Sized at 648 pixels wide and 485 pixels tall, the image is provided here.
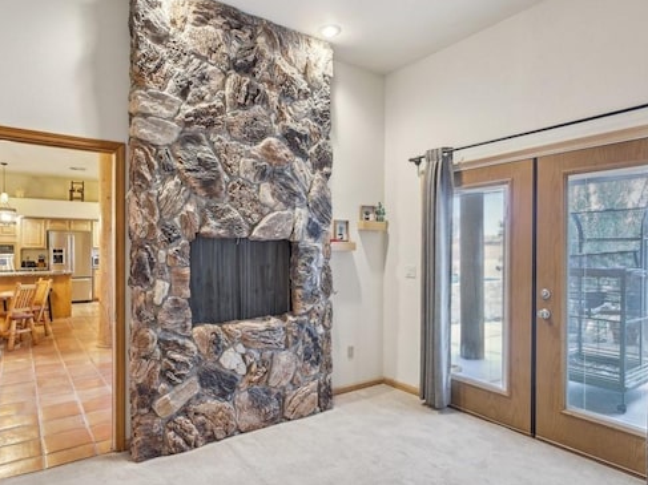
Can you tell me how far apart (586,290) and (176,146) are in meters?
3.00

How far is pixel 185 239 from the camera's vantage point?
9.69 ft

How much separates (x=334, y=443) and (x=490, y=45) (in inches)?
133

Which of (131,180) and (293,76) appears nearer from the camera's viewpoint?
(131,180)

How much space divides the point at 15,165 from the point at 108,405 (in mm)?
6616

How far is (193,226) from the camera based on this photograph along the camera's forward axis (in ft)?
9.78

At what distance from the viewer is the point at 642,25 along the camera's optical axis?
285cm

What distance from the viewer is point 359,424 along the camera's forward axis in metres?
3.45

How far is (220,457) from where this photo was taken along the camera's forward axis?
2.82m

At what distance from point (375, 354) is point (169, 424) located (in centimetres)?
228

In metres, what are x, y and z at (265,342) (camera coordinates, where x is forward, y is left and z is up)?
(3.35, 0.47, -0.79)

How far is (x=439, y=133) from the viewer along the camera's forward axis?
13.3ft

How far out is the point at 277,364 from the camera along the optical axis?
3.42 m

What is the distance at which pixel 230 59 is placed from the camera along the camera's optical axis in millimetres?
3220

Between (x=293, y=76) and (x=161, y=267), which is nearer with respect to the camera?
(x=161, y=267)

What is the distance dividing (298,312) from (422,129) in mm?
2109

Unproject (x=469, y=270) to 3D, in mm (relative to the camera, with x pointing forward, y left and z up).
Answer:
(3856, -1250, -247)

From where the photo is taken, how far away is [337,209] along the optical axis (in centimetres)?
417

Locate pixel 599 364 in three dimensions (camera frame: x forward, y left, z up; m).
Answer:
(3.06, -1.85, -0.83)

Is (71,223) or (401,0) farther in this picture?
(71,223)

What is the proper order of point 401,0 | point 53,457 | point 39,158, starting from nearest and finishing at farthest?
point 53,457 < point 401,0 < point 39,158

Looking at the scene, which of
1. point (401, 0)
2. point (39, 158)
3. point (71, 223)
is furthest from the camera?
point (71, 223)

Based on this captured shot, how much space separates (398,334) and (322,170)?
184cm
